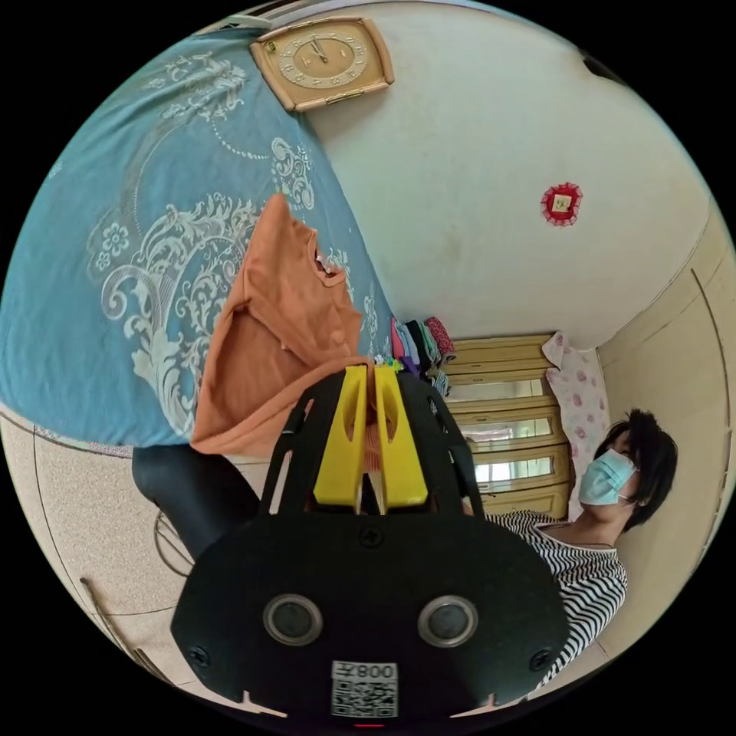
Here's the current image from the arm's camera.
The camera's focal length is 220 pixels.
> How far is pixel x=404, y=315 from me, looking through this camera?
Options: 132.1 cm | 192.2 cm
192.2 cm
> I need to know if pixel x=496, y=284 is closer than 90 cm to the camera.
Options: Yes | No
No
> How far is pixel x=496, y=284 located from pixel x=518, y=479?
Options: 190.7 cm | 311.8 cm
190.7 cm
